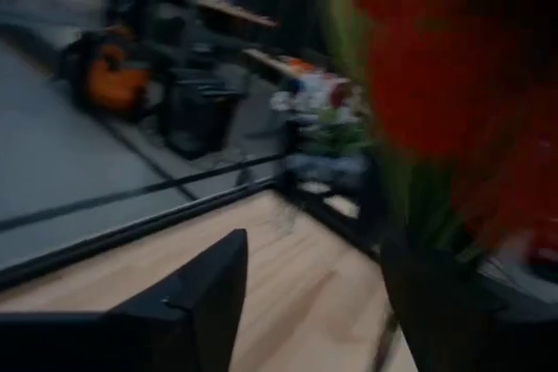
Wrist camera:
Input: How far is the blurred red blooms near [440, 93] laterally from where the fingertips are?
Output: 2.3 cm right.
